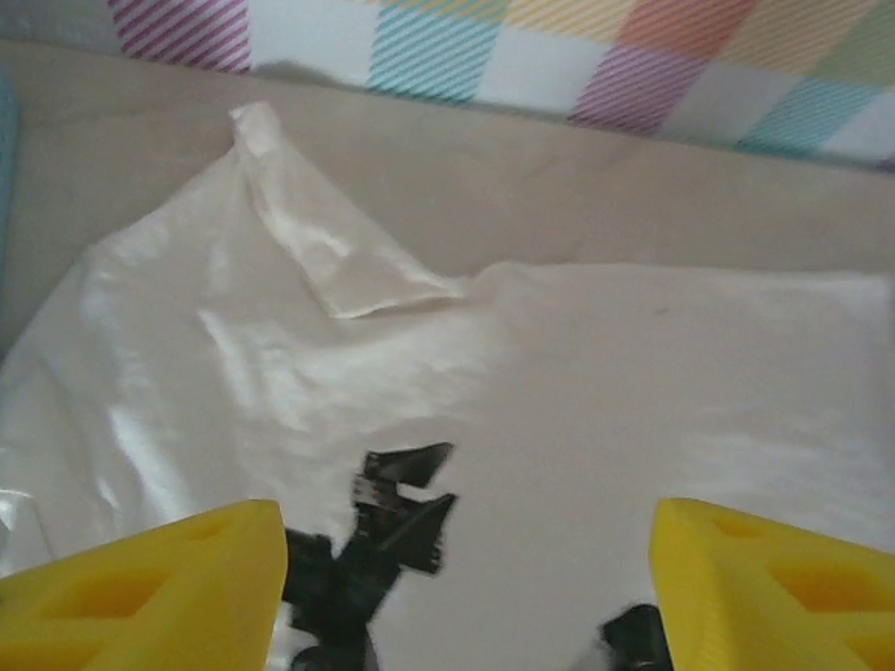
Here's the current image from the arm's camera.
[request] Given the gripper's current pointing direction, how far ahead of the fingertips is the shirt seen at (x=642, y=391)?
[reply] Roughly 292 mm.
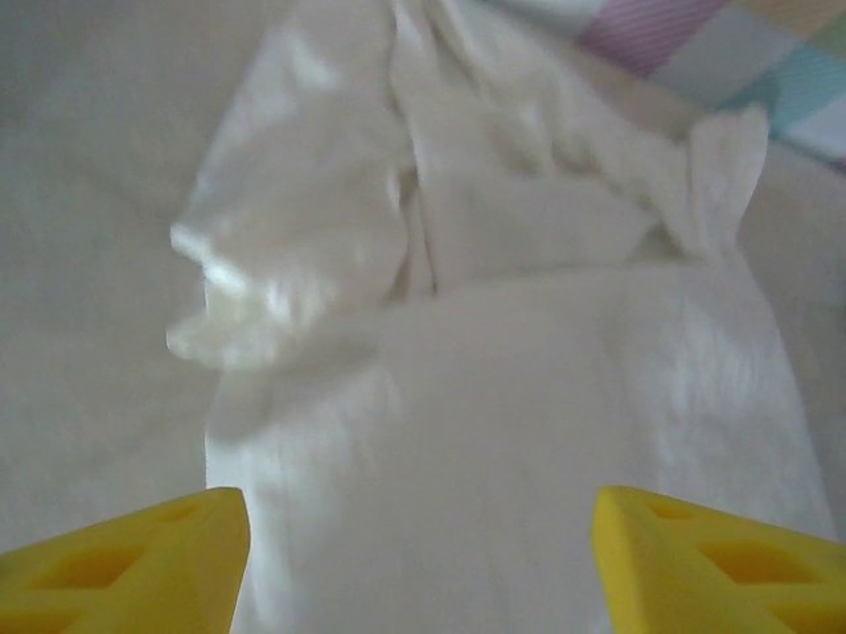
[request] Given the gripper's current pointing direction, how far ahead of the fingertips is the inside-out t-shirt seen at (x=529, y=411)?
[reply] Roughly 194 mm.
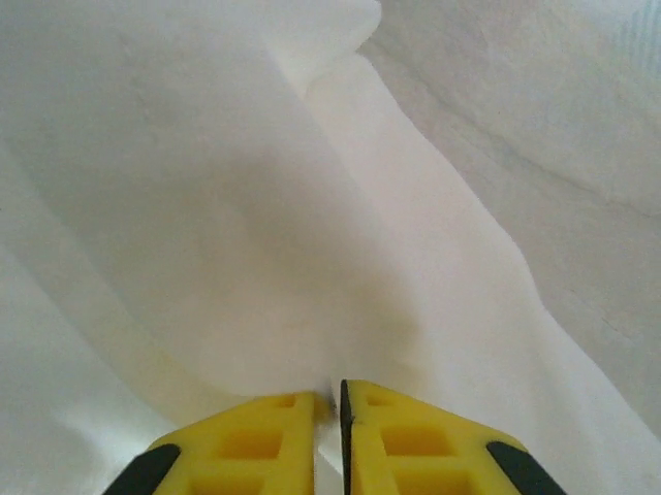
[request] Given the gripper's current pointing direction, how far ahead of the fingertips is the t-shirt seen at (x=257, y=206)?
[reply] Roughly 67 mm.
